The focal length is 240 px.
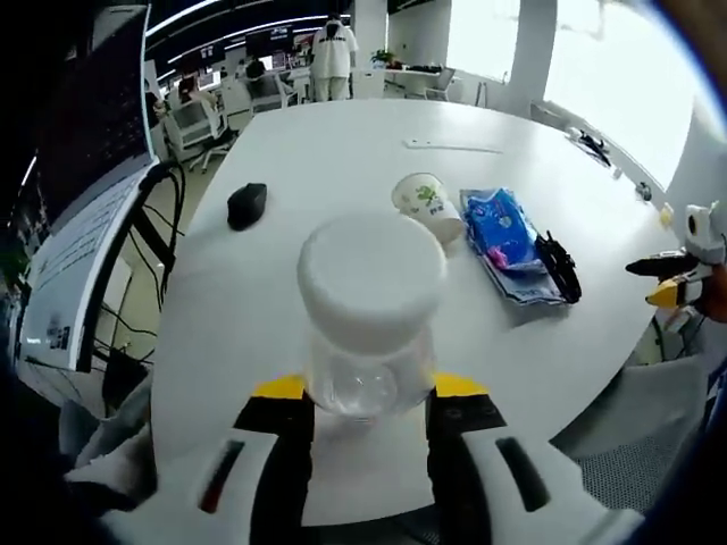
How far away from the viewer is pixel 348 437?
162 mm

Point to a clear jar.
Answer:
(369,369)

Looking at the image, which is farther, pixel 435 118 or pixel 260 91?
pixel 260 91

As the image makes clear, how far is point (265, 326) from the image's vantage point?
0.731ft

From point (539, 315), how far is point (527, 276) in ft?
0.167

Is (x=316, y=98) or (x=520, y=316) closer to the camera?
(x=520, y=316)

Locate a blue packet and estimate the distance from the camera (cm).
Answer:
(503, 227), 28.5 cm

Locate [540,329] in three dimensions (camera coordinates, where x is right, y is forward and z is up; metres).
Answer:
(0.197, 0.219, -0.069)

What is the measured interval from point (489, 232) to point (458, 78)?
375.3 centimetres

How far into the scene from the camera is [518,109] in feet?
4.184

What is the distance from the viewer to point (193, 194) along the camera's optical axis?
5.723 feet

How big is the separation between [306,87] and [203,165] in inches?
60.50

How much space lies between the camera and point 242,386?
18.2 centimetres

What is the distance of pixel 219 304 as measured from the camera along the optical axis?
235 mm

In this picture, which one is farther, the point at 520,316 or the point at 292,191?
the point at 292,191

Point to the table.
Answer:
(341, 148)

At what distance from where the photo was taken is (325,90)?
2097 mm

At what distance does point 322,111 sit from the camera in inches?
27.86

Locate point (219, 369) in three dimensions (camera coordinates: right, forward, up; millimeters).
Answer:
(-150, 190, -99)

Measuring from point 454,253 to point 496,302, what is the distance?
0.082m
